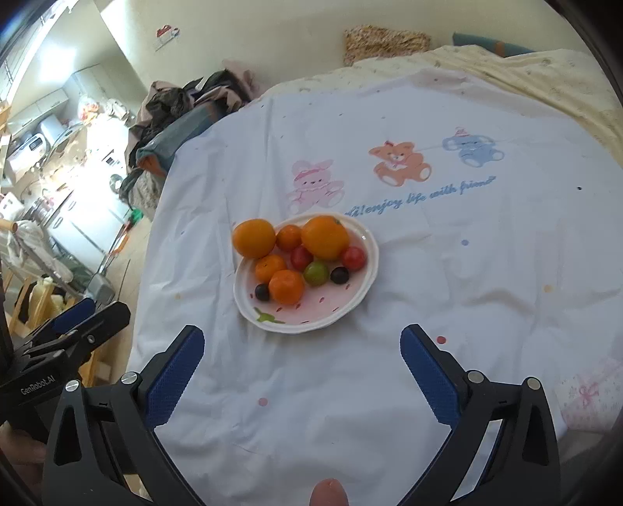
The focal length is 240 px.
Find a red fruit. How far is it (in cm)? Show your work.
Position in the image: (353, 257)
Edge pixels: (345, 249), (362, 267)
Size in pixels = √((362 − 345)² + (267 − 249)²) = 25 px
Physical size ≈ 3.0 cm
Distance from the camera = focal length × physical size / size in pixels = 240 × 3.0 / 25 = 28.8 cm
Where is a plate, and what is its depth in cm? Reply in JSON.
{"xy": [321, 306], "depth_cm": 28.7}
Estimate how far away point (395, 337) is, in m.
0.22
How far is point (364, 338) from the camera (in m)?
0.24
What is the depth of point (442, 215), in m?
0.29
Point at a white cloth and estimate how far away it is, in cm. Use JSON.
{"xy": [507, 260], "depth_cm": 21.2}
